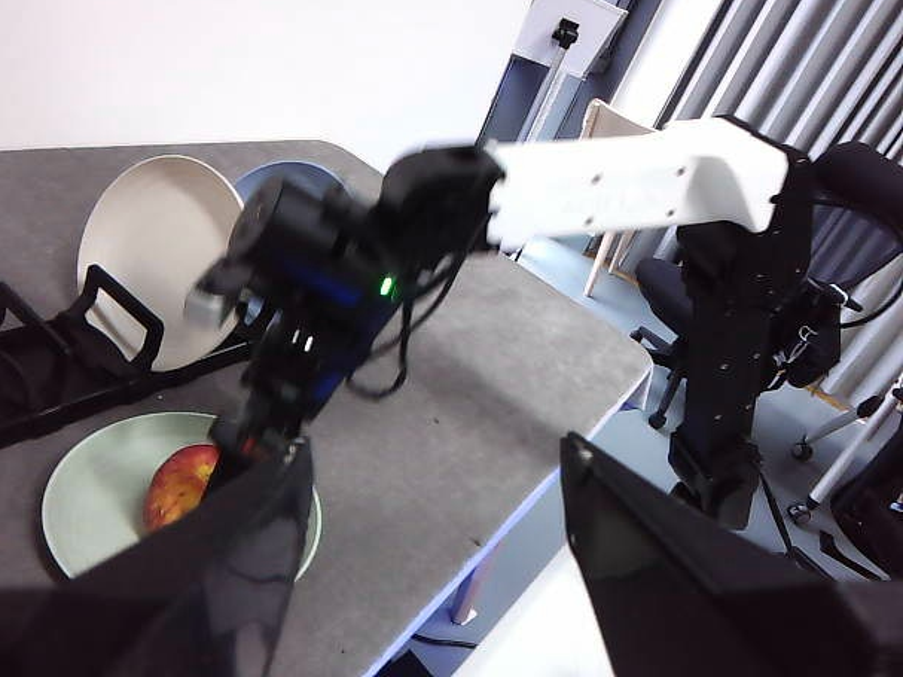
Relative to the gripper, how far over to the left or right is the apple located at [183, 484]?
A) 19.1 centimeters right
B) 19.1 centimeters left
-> B
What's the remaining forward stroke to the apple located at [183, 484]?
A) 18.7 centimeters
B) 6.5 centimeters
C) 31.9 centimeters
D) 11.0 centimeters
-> C
